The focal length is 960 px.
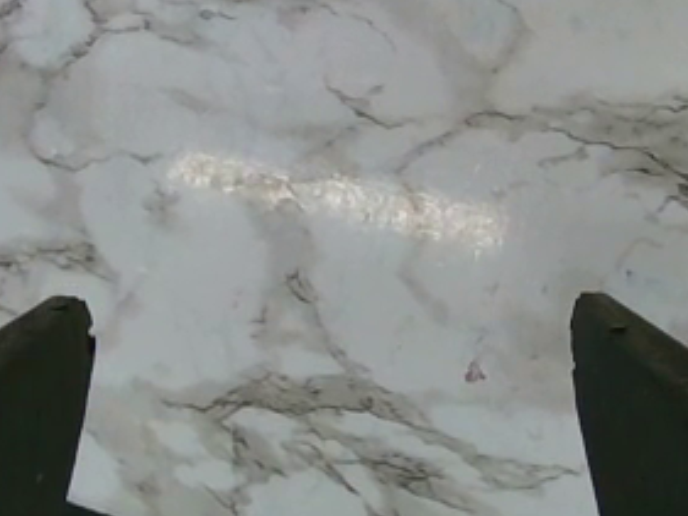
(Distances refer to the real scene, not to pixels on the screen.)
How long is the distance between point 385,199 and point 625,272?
3.26 inches

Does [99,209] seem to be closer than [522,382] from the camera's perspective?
No

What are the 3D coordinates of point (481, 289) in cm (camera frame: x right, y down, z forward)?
(4.6, 1.0, 32.6)

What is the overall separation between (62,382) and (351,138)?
8.01 inches

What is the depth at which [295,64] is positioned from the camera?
32.6 centimetres

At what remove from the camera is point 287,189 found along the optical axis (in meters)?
0.341

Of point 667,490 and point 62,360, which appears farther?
point 62,360

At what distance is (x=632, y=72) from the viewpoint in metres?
0.289

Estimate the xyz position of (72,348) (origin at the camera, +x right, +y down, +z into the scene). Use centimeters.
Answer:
(-3.9, 1.3, 14.0)

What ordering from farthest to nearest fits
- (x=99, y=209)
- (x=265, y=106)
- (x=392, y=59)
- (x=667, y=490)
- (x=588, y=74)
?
(x=99, y=209), (x=265, y=106), (x=392, y=59), (x=588, y=74), (x=667, y=490)

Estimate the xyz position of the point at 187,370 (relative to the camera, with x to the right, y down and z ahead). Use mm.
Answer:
(-60, 43, 378)

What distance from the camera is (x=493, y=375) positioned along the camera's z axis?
13.16 inches

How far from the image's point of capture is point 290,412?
36.7cm

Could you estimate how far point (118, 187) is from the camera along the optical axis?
14.36 inches

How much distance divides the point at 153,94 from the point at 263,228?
63 mm

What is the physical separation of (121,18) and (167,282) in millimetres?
100

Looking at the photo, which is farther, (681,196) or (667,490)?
(681,196)

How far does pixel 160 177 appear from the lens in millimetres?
358

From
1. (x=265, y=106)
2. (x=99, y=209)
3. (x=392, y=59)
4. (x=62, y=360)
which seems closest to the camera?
(x=62, y=360)

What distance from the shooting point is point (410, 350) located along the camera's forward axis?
1.123ft

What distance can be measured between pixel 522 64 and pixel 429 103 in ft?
0.109

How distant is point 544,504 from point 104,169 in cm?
20.2

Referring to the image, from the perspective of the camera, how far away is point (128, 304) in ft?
1.243
